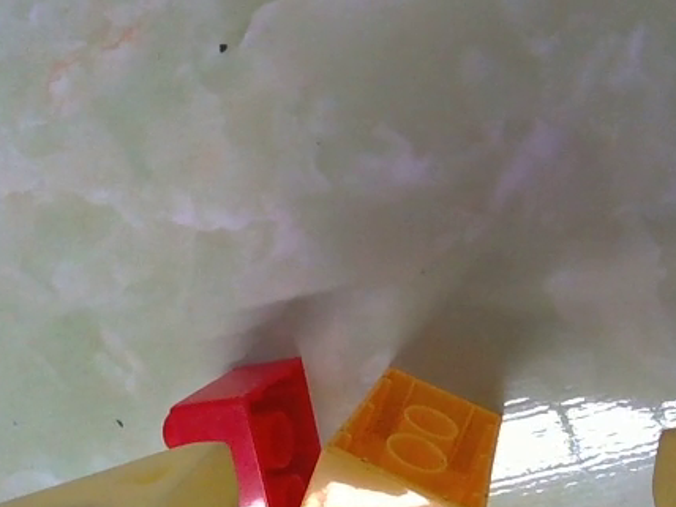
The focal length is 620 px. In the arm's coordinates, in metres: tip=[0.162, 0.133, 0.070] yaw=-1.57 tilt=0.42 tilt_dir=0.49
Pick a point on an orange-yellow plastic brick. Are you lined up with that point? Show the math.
Orange-yellow plastic brick: at (394, 504)
Spot straight below the gripper: (493, 355)
Error right in the picture ≈ -0.013 m
Error up in the picture ≈ -0.016 m
Picture right, in the arm's axes = (cos(yaw), sin(yaw)) = (cos(-1.57), sin(-1.57)) = (0.001, -1.000)
Picture up, in the arm's axes = (-sin(yaw), cos(yaw)) = (1.000, 0.001)
Move = error right * picture right + error up * picture up = -0.013 * (0.001, -1.000) + (-0.016) * (1.000, 0.001) = (-0.016, 0.013) m
Target = tip + move = (0.162, 0.133) + (-0.016, 0.013) = (0.146, 0.146) m
Distance to move = sqrt((-0.016)^2 + 0.013^2) = 0.021 m
Lined up (within 0.02 m)? 0.021 >= 0.02, so no
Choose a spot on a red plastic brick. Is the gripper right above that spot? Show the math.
Red plastic brick: at (255, 409)
Spot straight below the gripper: (493, 355)
Error right in the picture ≈ -0.052 m
Error up in the picture ≈ -0.008 m
Picture right, in the arm's axes = (cos(yaw), sin(yaw)) = (cos(-1.57), sin(-1.57)) = (0.001, -1.000)
Picture up, in the arm's axes = (-sin(yaw), cos(yaw)) = (1.000, 0.001)
Move = error right * picture right + error up * picture up = -0.052 * (0.001, -1.000) + (-0.008) * (1.000, 0.001) = (-0.008, 0.052) m
Target = tip + move = (0.162, 0.133) + (-0.008, 0.052) = (0.154, 0.185) m
Distance to move = sqrt((-0.008)^2 + 0.052^2) = 0.053 m
Lined up (within 0.02 m)? 0.053 >= 0.02, so no
